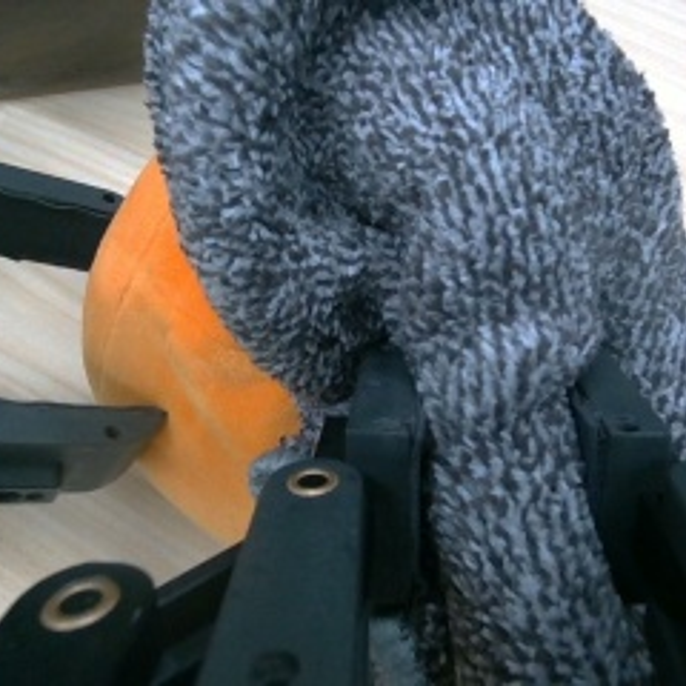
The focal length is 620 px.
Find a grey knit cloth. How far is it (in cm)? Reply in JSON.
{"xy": [415, 147], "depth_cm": 7.8}
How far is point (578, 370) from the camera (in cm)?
8.1
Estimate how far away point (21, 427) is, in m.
0.11
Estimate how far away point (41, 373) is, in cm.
20.1
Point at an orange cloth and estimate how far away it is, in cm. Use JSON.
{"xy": [167, 361], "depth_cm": 11.7}
